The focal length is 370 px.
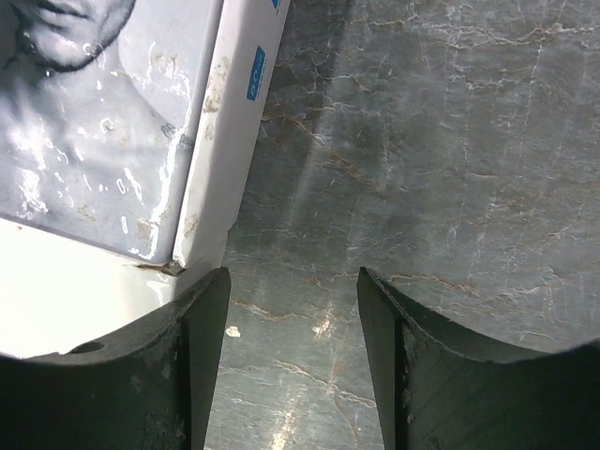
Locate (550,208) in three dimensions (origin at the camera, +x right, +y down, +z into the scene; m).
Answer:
(0.104, -0.007, 0.150)

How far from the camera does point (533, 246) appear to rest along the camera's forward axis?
0.155m

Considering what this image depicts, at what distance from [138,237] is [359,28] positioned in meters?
0.111

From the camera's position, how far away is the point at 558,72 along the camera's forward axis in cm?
13.7

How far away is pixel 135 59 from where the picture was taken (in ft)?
0.308

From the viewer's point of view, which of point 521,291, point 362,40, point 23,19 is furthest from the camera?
point 521,291

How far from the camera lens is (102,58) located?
0.094 m

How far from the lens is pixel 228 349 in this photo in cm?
18.3

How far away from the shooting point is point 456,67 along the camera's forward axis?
0.140 meters

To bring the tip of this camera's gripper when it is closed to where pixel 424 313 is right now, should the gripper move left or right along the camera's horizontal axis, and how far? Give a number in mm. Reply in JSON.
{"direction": "right", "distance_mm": 35}

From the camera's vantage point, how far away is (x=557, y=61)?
136 millimetres

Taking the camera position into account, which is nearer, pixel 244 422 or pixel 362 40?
pixel 362 40

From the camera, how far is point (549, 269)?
0.514ft

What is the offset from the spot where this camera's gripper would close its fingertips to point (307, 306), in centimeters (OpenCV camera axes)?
(0.6, 1.7, 2.3)

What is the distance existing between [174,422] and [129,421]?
0.023m

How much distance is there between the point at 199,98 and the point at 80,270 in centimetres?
6.7

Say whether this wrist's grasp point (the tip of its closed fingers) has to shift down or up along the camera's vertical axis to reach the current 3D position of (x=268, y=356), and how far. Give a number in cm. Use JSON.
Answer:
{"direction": "down", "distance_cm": 4.4}

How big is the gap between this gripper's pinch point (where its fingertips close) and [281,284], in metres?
0.023

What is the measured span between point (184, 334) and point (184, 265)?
2.6 cm

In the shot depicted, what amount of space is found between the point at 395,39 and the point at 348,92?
2.6 centimetres

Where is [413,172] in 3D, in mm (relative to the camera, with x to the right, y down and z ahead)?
(48, -22, 152)

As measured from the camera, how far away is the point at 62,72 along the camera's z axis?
0.095m

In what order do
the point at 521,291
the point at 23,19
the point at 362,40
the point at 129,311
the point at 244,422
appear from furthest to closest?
the point at 244,422 > the point at 521,291 > the point at 362,40 > the point at 129,311 > the point at 23,19

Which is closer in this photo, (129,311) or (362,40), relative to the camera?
(129,311)

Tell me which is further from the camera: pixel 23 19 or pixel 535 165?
pixel 535 165

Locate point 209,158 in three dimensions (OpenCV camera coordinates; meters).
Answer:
(-0.025, -0.019, 0.103)

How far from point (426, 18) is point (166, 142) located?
107 millimetres
